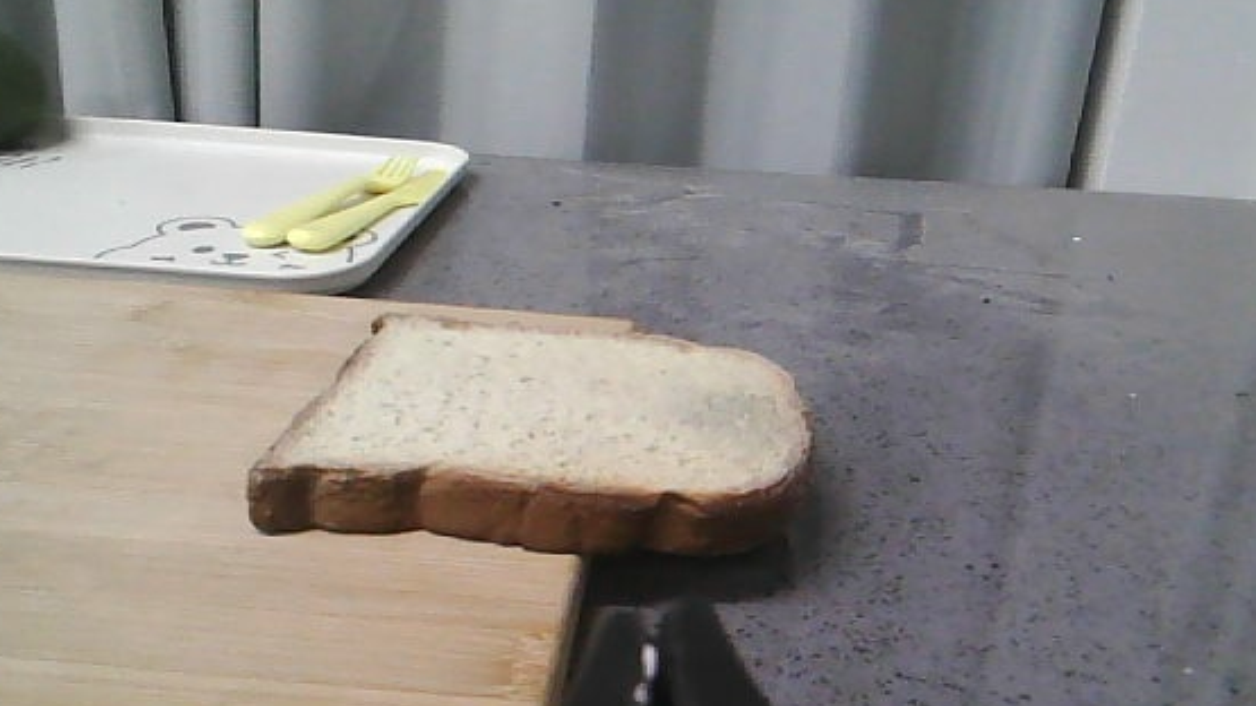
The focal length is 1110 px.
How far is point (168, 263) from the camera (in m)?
0.499
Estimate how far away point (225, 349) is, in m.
0.379
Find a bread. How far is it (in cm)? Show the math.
Pixel: (553, 437)
Endpoints: (297, 417), (810, 453)
Span in the image = √((810 - 297)² + (453 - 417)²) = 514 px
Real span ≈ 13.6 cm
Depth = focal length · real span / span in the image = 1110 · 13.6 / 514 = 29.4 cm
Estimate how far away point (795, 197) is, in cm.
68.8
